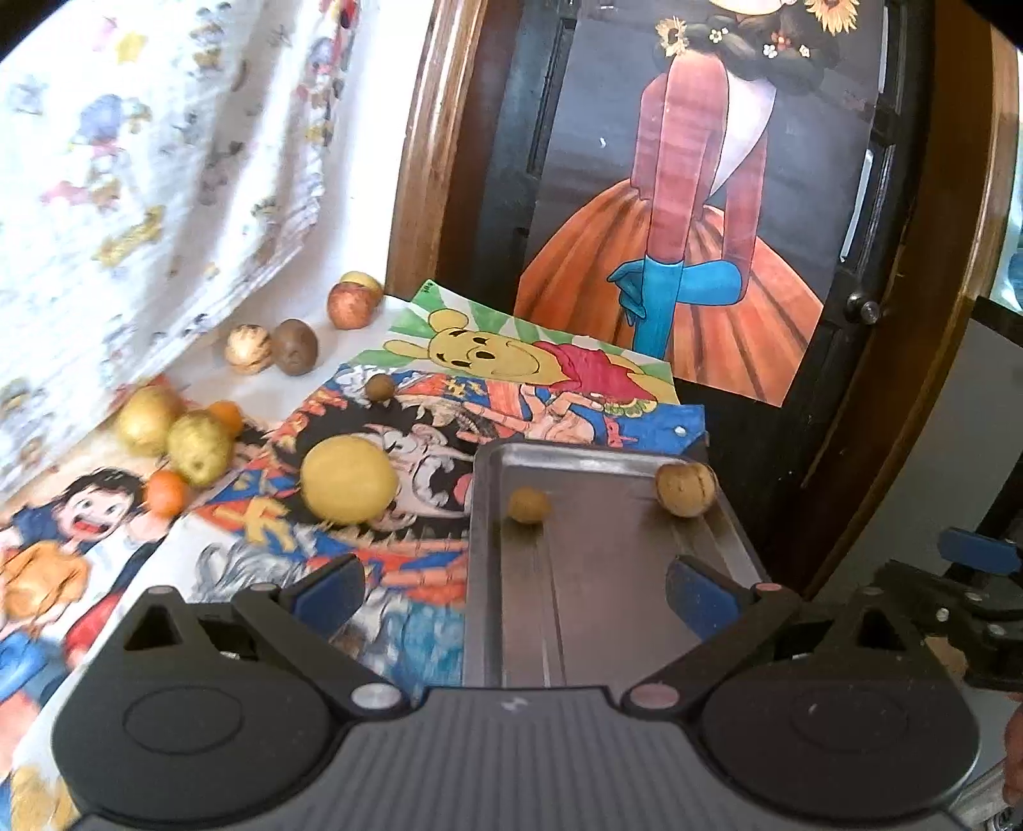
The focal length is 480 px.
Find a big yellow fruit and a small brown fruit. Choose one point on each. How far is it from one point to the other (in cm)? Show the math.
Big yellow fruit: at (349, 480), depth ~ 27.2 cm
Small brown fruit: at (528, 505), depth ~ 32.0 cm
Offset in the image plane ~ 11.0 cm
Depth offset = 32.0 - 27.2 = 4.8 cm
Distance = sqrt(offset in the image plane**2 + depth offset**2) = sqrt(11.0**2 + 4.8**2) = 12.0 cm
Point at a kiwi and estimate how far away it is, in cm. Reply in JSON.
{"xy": [295, 346], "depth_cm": 41.8}
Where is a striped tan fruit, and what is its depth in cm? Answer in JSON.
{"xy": [686, 489], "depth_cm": 33.6}
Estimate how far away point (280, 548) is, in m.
0.258
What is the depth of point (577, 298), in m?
0.857
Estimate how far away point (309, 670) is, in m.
0.063
